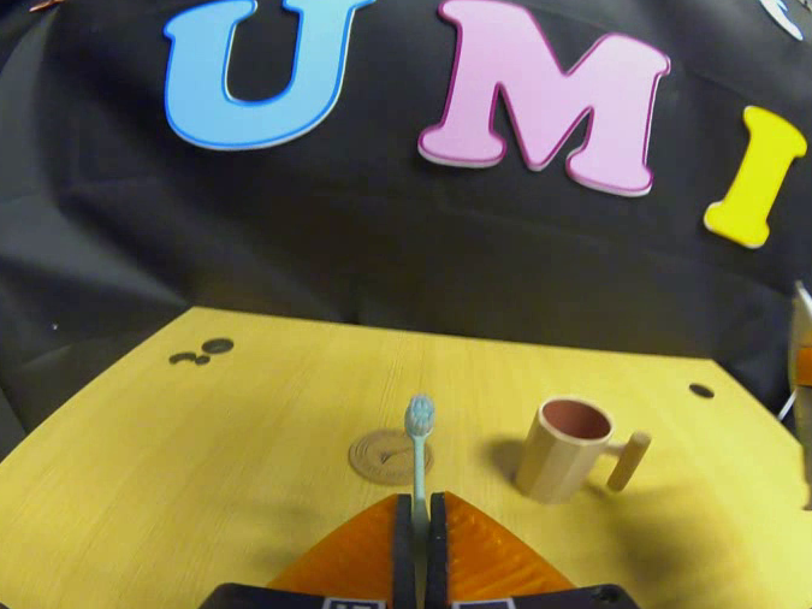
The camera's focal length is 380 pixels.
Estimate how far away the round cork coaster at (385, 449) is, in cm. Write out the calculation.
Real span ≈ 6.9 cm
Edges: (349, 457), (413, 457)
Span in pixels = 413 − 349 = 64 px
Distance = focal length × real span ÷ span in pixels = 380 × 6.9 ÷ 64 = 41.0 cm
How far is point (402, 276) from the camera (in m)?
0.604
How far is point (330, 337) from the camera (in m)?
0.627
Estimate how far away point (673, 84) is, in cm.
38.5
